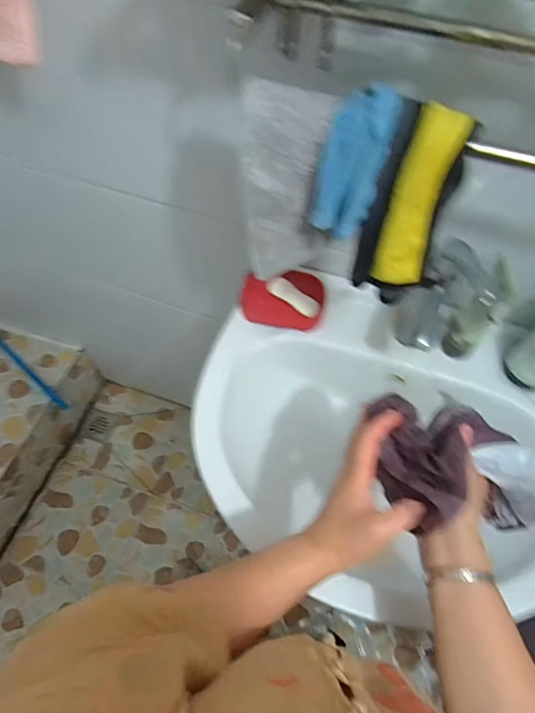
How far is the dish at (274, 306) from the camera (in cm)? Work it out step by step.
Edges: (240, 301), (325, 301)
Actual span ≈ 13.5 cm
Span in pixels = 325 - 240 = 85 px
Focal length ≈ 460 px
Depth = focal length × actual span / span in pixels = 460 × 13.5 / 85 = 73.1 cm
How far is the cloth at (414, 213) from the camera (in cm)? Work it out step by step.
Edges: (453, 110), (385, 302)
Actual span ≈ 18.0 cm
Span in pixels = √((453 - 385)² + (302 - 110)²) = 204 px
Depth = focal length × actual span / span in pixels = 460 × 18.0 / 204 = 40.6 cm
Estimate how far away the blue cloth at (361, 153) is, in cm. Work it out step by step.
Edges: (378, 84), (326, 234)
Actual span ≈ 13.5 cm
Span in pixels = √((378 - 326)² + (234 - 84)²) = 159 px
Depth = focal length × actual span / span in pixels = 460 × 13.5 / 159 = 39.1 cm
